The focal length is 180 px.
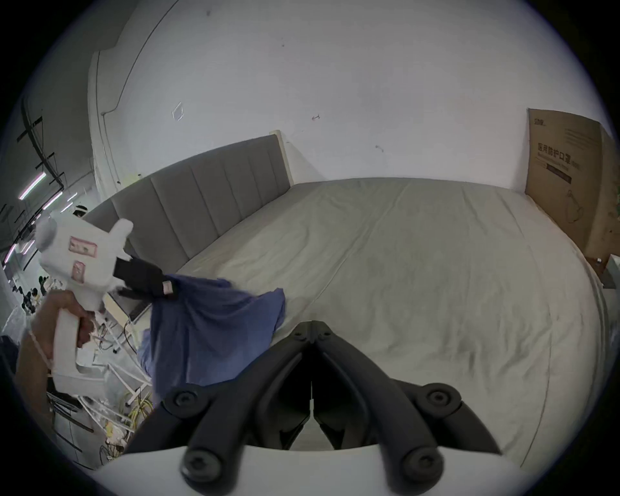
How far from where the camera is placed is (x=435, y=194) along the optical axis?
0.614 m

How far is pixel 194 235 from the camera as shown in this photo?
61.3 cm

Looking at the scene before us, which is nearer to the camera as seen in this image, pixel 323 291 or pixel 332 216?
pixel 323 291

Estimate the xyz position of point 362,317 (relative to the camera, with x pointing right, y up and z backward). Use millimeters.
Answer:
(87, -114, -284)

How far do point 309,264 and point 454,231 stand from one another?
40.7 centimetres

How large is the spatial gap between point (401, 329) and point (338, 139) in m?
0.993

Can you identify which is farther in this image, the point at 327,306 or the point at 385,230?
the point at 385,230

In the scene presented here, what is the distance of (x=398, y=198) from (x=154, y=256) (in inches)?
35.89

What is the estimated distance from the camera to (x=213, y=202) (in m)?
0.672

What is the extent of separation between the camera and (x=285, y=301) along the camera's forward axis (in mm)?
351

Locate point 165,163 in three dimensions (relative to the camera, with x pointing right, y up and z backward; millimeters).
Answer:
(-1800, 1058, -1652)

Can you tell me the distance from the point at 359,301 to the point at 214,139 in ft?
5.246

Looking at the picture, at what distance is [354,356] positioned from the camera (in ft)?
0.228

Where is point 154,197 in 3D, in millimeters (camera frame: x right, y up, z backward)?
(-518, 171, -453)

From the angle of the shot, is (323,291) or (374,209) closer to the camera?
(323,291)

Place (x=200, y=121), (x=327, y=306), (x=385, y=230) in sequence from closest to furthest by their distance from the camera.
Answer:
(x=327, y=306) → (x=385, y=230) → (x=200, y=121)

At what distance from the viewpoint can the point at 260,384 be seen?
0.175ft

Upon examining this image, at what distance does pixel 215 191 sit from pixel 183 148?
1379mm

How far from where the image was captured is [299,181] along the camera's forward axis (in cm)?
117.7

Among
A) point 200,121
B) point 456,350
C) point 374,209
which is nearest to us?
point 456,350

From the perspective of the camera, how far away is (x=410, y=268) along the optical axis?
0.343 m

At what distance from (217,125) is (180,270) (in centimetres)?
122.5

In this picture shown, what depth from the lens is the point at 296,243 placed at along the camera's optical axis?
52.5cm
